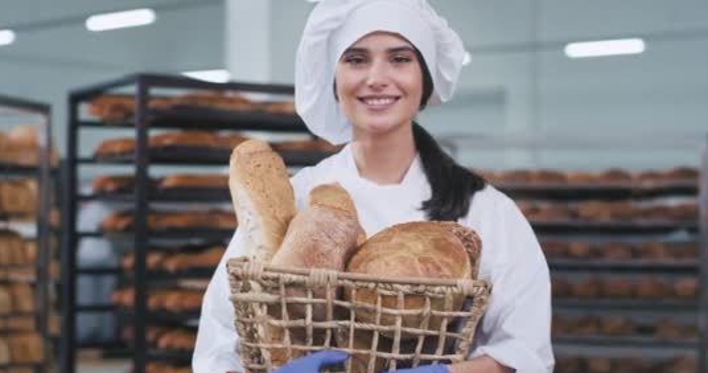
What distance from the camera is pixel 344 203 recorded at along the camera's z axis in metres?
1.48

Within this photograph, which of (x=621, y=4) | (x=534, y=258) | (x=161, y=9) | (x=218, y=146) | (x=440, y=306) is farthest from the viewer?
(x=161, y=9)

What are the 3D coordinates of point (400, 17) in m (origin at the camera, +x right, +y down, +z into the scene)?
(0.06, -0.23, 1.51)

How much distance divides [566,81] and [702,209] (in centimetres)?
255

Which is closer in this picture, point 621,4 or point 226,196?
point 226,196

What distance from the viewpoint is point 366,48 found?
5.01ft

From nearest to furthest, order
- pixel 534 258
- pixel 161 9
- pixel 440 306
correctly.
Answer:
1. pixel 440 306
2. pixel 534 258
3. pixel 161 9

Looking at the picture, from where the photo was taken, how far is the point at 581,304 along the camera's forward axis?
5.98m

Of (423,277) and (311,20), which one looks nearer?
(423,277)

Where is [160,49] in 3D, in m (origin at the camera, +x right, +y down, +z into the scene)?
(-1.67, -1.18, 9.56)

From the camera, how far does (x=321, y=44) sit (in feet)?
5.28

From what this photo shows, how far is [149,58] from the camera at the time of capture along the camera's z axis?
9.60 m

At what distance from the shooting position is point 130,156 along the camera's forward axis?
476 cm

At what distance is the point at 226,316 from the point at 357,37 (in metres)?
0.43

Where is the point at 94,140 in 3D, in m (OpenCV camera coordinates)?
(-2.26, -0.40, 9.64)

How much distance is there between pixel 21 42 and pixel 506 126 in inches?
166

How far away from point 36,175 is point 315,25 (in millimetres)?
4013

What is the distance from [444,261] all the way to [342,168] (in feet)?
1.22

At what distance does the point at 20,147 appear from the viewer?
17.2 ft

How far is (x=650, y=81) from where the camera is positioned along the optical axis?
7.53m

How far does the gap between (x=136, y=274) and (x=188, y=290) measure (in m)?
0.45

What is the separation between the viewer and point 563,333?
19.7 ft

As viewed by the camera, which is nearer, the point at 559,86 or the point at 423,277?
the point at 423,277
